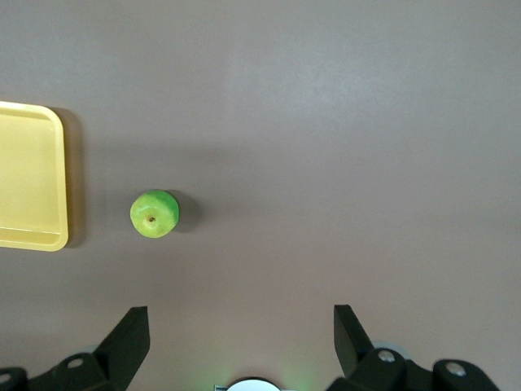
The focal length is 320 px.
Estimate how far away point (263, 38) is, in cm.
51.4
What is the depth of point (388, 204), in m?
0.584
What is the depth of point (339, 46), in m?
0.516
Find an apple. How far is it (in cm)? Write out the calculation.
Position in the image: (155, 212)
Opposite edges: (137, 230), (172, 196)
Size in pixels = sqrt((172 - 137)^2 + (230 - 196)^2) = 49 px
Real size ≈ 8.1 cm
Distance from the camera = focal length * real size / size in pixels = 320 * 8.1 / 49 = 52.9 cm
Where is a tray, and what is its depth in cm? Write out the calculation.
Position in the image: (33, 199)
Opposite edges: (34, 106), (34, 249)
Size in pixels = 249 - 106 = 143 px
Real size ≈ 26.0 cm
Distance from the camera = focal length * real size / size in pixels = 320 * 26.0 / 143 = 58.2 cm
